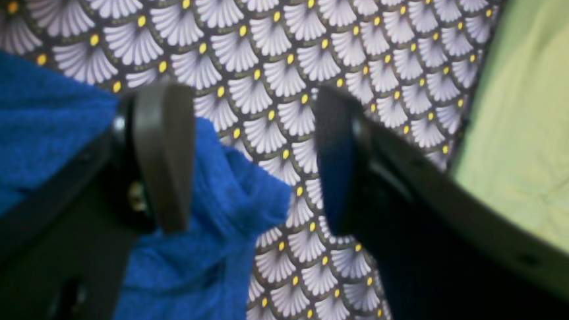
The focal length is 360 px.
The point at x=296, y=312 closer than 10 cm to the lens? Reply YES or NO.

NO

Could you figure out which of the point at x=277, y=123 and the point at x=401, y=106 is farther away? Use a full sentence.

Between the point at x=277, y=123 and the point at x=401, y=106, the greater distance from the camera belongs to the point at x=401, y=106.

Depth reading at the point at x=391, y=273 (cm)? Use a full sentence.

The estimated depth of the point at x=391, y=273 from the camera is 8.5 cm.

Find out if the point at x=297, y=223 is farther than 49 cm from the camera
Reply YES or NO.

NO

Say which is nearer to the lens: the point at x=68, y=212 or the point at x=77, y=58. Use a full sentence.

In the comparison between the point at x=68, y=212 and the point at x=77, y=58, the closer to the camera is the point at x=68, y=212.

